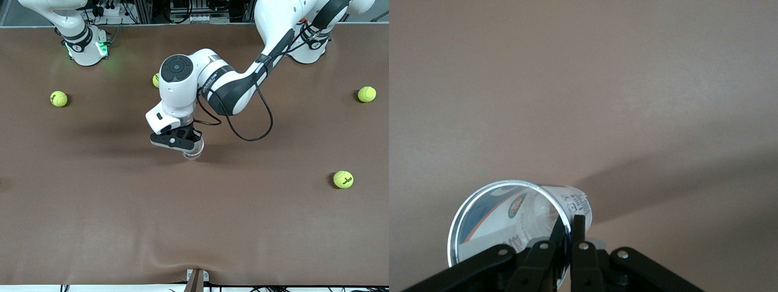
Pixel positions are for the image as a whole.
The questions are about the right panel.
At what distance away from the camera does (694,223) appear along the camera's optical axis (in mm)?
380

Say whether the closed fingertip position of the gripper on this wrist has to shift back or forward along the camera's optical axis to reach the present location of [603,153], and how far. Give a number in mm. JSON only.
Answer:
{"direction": "forward", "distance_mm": 212}

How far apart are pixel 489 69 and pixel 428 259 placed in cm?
32.4

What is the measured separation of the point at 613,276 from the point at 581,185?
0.886 feet

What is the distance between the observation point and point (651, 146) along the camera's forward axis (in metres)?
0.376

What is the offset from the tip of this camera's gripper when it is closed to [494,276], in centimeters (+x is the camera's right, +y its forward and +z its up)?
(-3.0, -6.1, 0.5)

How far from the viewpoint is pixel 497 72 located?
37.1cm

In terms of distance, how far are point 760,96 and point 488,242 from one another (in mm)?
433

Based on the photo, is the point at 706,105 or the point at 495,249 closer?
the point at 495,249

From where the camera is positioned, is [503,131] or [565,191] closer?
[565,191]

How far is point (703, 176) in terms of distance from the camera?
1.239 ft

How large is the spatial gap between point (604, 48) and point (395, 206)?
0.420 m

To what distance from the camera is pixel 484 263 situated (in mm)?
102

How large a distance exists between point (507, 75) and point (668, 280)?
361 mm

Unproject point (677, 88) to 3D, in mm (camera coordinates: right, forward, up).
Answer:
(146, 373, 96)

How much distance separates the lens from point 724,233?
1.249 ft

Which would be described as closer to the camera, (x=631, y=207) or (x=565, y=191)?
(x=565, y=191)

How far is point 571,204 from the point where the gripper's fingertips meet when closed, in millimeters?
23

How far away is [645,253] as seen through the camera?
0.381 m

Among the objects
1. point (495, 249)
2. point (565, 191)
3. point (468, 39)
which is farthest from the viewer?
point (468, 39)

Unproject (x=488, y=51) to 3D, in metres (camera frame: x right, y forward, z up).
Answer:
(-0.154, 0.370, 0.153)

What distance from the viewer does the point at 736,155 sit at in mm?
377

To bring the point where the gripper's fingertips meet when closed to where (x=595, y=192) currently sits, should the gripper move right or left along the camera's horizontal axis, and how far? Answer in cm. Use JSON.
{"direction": "right", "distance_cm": 2.6}

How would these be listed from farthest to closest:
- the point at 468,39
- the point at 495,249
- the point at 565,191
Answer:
the point at 468,39
the point at 565,191
the point at 495,249

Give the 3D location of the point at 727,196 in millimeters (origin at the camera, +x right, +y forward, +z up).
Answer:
(230, 379, -78)

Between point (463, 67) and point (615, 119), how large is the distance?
255 mm

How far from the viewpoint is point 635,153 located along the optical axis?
376 mm
